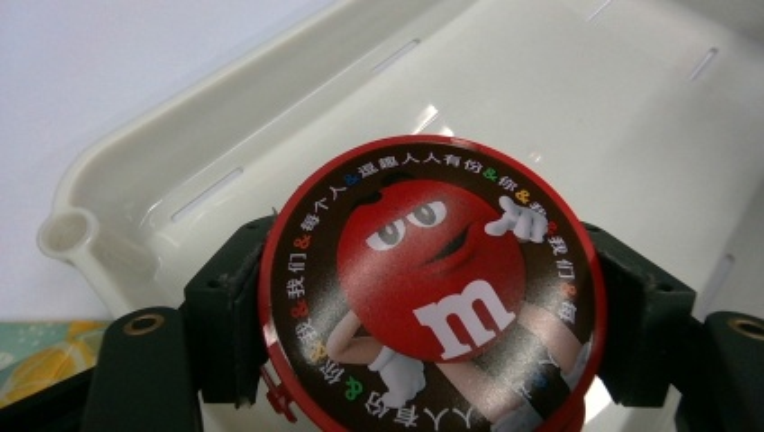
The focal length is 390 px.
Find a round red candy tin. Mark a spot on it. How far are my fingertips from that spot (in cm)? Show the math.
Where the fingertips would meet: pixel (415, 242), depth ≈ 11.4 cm
Round red candy tin: pixel (431, 287), depth ≈ 7.4 cm
Ahead = object depth − fingertip depth = 7.4 − 11.4 = -4.0 cm
Right of the fingertips ≈ 0.0 cm
Down from the fingertips ≈ 0.6 cm
Distance = √(ahead² + right² + down²) = √((-4.0)² + 0.0² + 0.6²) = 4.0 cm
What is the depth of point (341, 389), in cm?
6.6
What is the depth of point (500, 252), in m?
0.078
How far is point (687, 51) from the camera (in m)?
0.217
